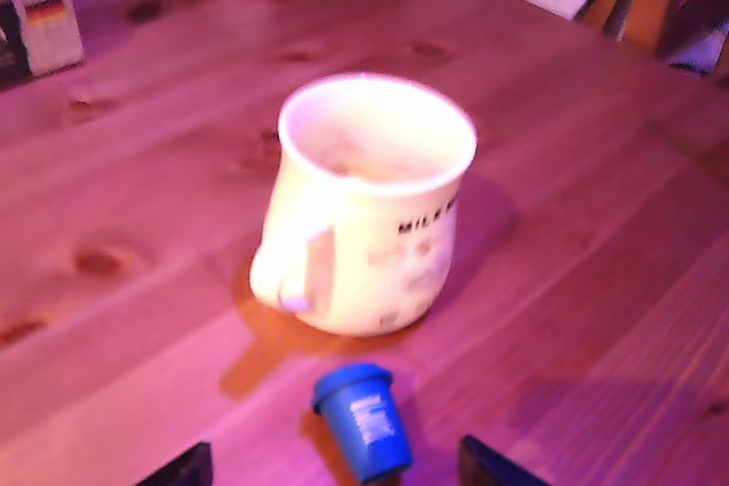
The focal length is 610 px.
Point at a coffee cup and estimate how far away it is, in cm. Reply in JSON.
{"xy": [365, 199], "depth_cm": 22.9}
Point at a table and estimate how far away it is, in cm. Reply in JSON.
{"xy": [79, 346], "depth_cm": 28.0}
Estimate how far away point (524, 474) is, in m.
0.109
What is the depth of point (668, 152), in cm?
42.0
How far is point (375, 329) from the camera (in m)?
0.283
